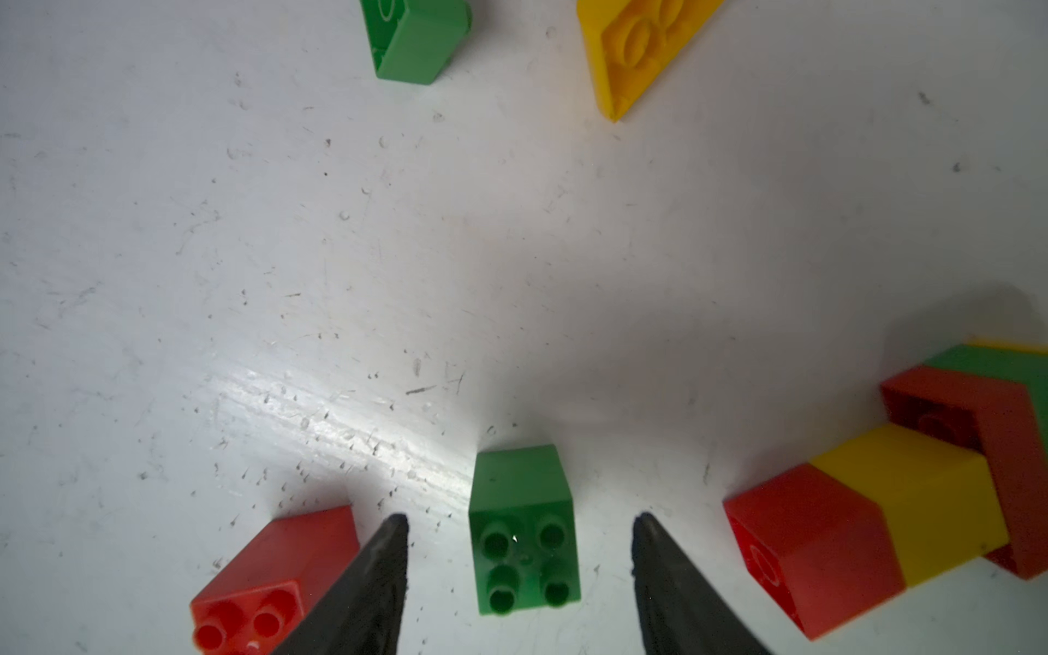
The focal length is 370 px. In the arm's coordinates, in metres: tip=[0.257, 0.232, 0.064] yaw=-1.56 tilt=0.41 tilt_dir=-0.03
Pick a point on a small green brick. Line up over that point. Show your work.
Small green brick: at (520, 494)
Where the gripper would land: (522, 500)
Gap right in the picture ~ -0.001 m
Gap up in the picture ~ 0.000 m
Picture right, in the arm's axes = (cos(yaw), sin(yaw)) = (cos(-1.56), sin(-1.56)) = (0.011, -1.000)
Picture up, in the arm's axes = (-sin(yaw), cos(yaw)) = (1.000, 0.011)
Move = gap right * picture right + gap up * picture up = -0.001 * (0.011, -1.000) + 0.000 * (1.000, 0.011) = (0.000, 0.001) m
Goal = tip + move = (0.257, 0.232) + (0.000, 0.001) = (0.257, 0.233) m
Distance to move = sqrt(0.000**2 + 0.001**2) = 0.001 m
Lined up to begin with (within 0.02 m)? 0.001 < 0.02, so yes
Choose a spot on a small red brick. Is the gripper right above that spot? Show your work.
Small red brick: at (283, 566)
Where the gripper would land: (522, 500)
Gap right in the picture ~ -0.075 m
Gap up in the picture ~ -0.022 m
Picture right, in the arm's axes = (cos(yaw), sin(yaw)) = (cos(-1.56), sin(-1.56)) = (0.011, -1.000)
Picture up, in the arm's axes = (-sin(yaw), cos(yaw)) = (1.000, 0.011)
Move = gap right * picture right + gap up * picture up = -0.075 * (0.011, -1.000) + (-0.022) * (1.000, 0.011) = (-0.023, 0.075) m
Goal = tip + move = (0.257, 0.232) + (-0.023, 0.075) = (0.234, 0.307) m
Distance to move = sqrt((-0.023)**2 + 0.075**2) = 0.078 m
Lined up (within 0.02 m)? 0.078 >= 0.02, so no
